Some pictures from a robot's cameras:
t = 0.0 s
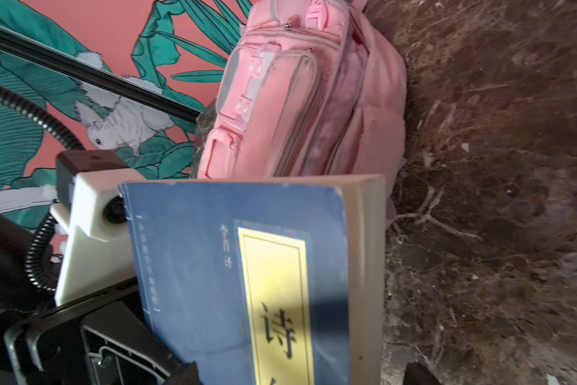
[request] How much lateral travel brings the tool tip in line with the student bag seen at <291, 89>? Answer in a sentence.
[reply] The arm's lateral step to align the jaws with the student bag seen at <291, 89> is 0.002 metres left.
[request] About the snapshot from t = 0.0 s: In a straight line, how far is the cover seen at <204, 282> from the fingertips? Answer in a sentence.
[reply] The distance from the fingertips to the cover seen at <204, 282> is 0.047 metres.
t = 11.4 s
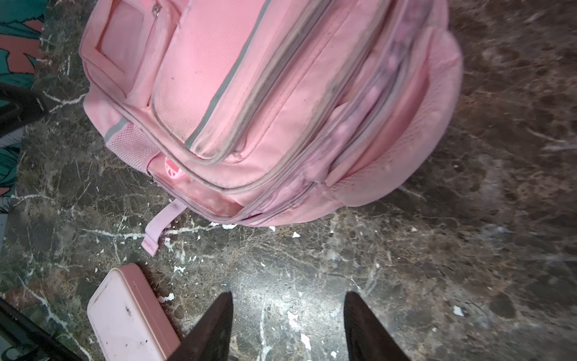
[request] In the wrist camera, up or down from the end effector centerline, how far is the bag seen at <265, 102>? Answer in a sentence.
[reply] In the gripper frame, the vertical correction needed to align with the bag seen at <265, 102> is 0.071 metres up.
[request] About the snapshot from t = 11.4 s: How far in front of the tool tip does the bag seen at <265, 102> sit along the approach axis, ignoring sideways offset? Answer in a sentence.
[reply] The approach-axis offset between the TCP and the bag seen at <265, 102> is 0.105 metres.
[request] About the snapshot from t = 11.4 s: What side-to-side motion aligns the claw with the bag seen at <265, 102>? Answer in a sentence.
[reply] Measured sideways from the fingers, the position of the bag seen at <265, 102> is 0.014 metres left.
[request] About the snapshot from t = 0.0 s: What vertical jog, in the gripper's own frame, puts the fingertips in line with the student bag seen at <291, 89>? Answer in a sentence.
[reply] In the gripper's own frame, the student bag seen at <291, 89>'s up/down displacement from the approach line is 0.072 metres up.
